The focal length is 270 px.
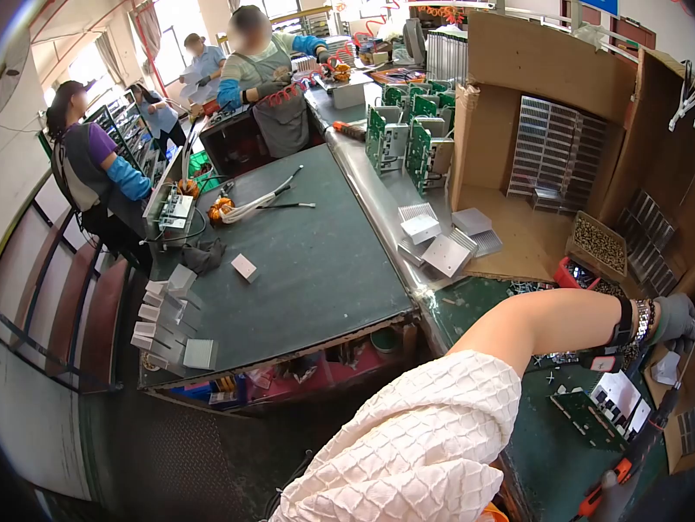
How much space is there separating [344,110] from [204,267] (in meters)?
1.011

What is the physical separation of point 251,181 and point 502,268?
86.6 cm

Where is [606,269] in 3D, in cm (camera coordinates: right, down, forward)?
(55.8, 2.6, 37.2)

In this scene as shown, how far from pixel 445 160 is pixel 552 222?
35.3 cm

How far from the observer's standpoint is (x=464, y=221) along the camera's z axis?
57.7cm

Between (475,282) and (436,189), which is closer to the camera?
(475,282)

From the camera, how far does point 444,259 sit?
0.528 meters

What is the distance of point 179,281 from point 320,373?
1.774ft

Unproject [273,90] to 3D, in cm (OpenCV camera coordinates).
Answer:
(-38.7, -86.1, 111.9)

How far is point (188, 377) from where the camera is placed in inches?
20.37

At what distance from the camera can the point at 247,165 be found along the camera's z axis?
2050mm

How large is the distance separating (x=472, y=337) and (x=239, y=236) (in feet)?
2.327

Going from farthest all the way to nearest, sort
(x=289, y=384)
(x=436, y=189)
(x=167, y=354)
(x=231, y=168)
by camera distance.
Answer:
(x=231, y=168) > (x=289, y=384) > (x=436, y=189) > (x=167, y=354)

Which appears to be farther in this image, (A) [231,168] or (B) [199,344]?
(A) [231,168]

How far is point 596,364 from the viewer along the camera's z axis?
0.208 metres

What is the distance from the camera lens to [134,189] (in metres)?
0.904

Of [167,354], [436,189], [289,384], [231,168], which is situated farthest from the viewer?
[231,168]

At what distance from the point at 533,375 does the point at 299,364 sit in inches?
29.00

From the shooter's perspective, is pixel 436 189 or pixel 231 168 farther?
pixel 231 168

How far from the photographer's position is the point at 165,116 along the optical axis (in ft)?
6.478

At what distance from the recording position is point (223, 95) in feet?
3.511

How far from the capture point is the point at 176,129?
2.221 meters

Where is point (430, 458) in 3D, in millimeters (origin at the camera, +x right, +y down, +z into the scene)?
(49, 122, 125)
